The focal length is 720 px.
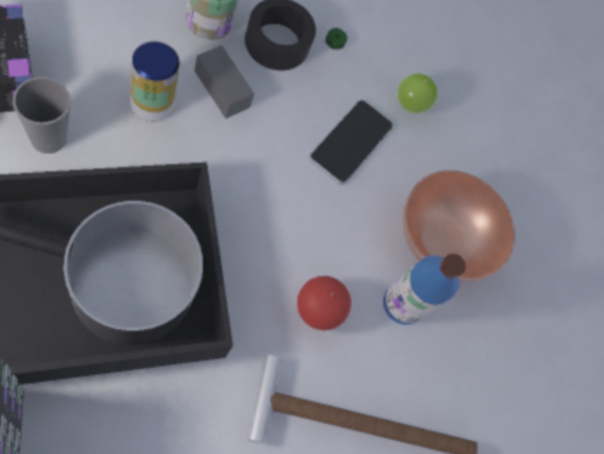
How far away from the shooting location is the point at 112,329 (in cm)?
88.2

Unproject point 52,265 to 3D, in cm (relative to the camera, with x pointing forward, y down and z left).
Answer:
(97.6, 5.1, 33.9)

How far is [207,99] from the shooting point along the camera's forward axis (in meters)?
1.129

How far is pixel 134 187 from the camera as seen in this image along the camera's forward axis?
1022mm

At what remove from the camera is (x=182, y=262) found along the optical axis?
1.016 m

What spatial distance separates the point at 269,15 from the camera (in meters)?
1.182

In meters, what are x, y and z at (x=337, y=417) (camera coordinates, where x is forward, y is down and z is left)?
(0.969, 0.250, -0.046)

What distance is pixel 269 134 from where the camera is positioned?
113.1cm

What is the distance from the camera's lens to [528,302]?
1128 mm

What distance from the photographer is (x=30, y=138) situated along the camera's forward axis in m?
0.996

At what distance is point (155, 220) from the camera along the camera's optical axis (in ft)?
3.210

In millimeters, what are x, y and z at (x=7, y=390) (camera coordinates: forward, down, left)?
(777, 174, 316)
